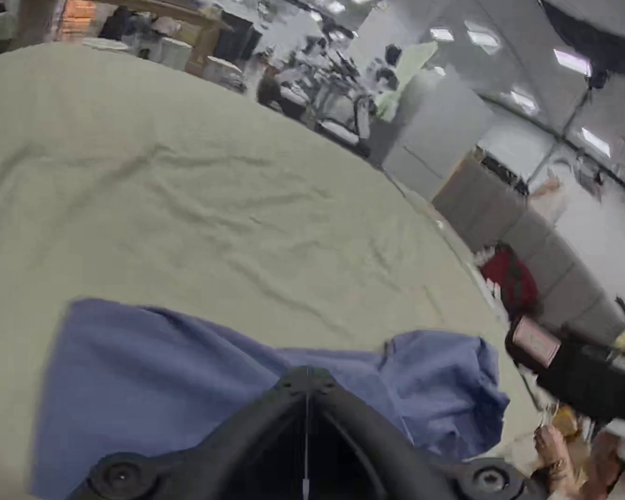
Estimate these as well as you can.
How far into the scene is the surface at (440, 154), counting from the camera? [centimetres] Along the camera's viewing axis, the surface at (440, 154) is 313.1 centimetres out.
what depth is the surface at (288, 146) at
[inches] The surface at (288, 146) has a depth from the camera of 25.8 inches.
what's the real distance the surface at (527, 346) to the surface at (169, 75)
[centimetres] The straight-line distance between the surface at (527, 346) and the surface at (169, 75) is 102.2 centimetres.
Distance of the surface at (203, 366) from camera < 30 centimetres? Yes.
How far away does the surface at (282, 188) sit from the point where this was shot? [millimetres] The surface at (282, 188) sits 445 millimetres from the camera.
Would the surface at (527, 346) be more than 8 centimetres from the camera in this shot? Yes.
